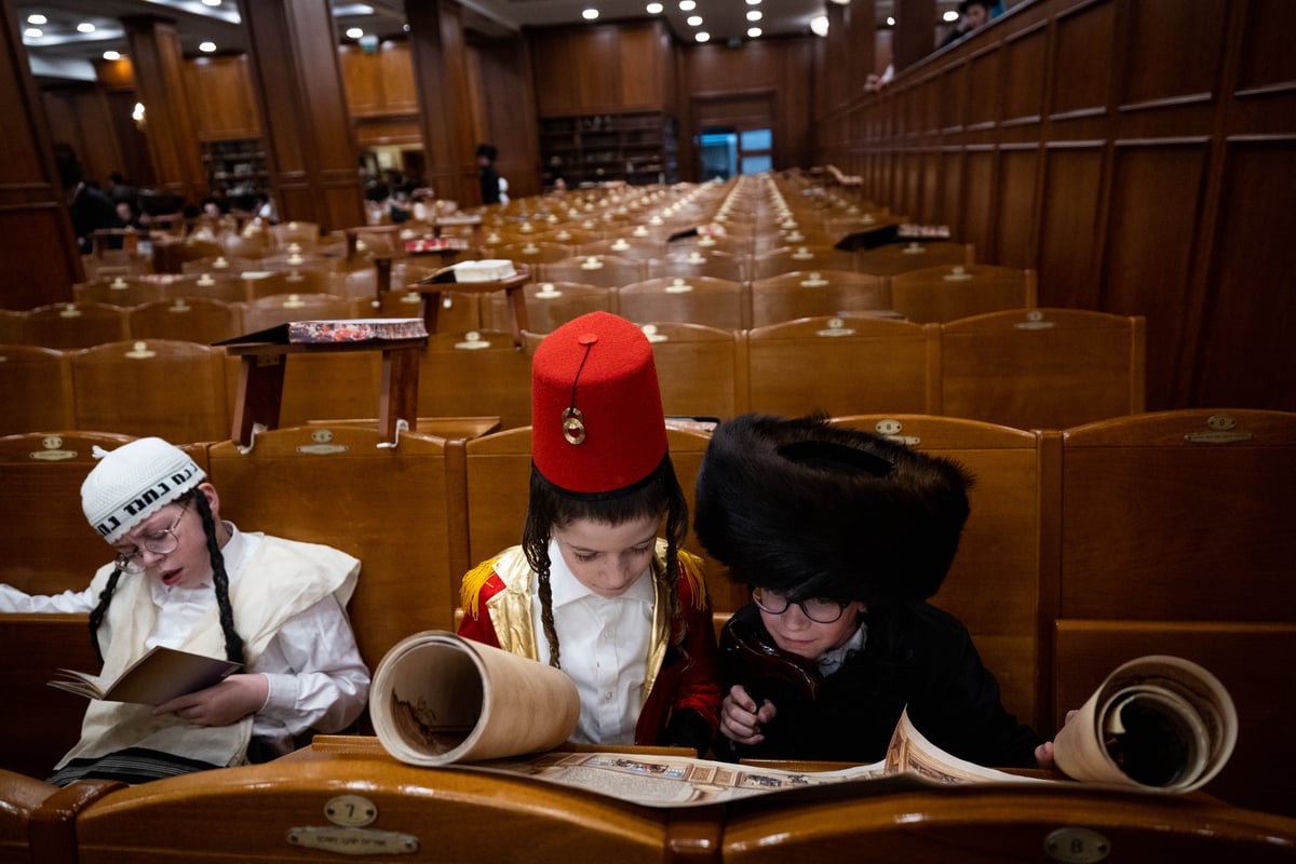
Which object, the spot at (435, 523) or the round eyeglasses at (808, 606), has more distance to the camera?
Answer:
the spot at (435, 523)
Find the depth of the small open book. Answer in m.
Answer:
about 1.25 metres
whether the spot at (615, 664) is farther from the viewer than the red fez hat at (596, 406)
(Y/N)
Answer:
Y
Say the depth of the spot at (504, 474). Answer in m.
Answer:
about 1.80 metres
